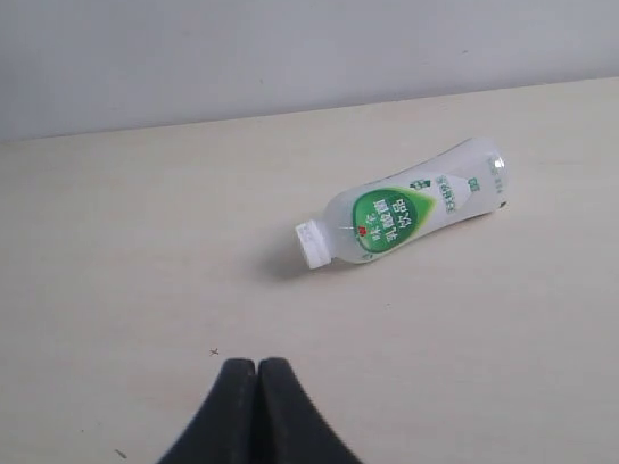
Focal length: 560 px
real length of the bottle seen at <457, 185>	17 centimeters
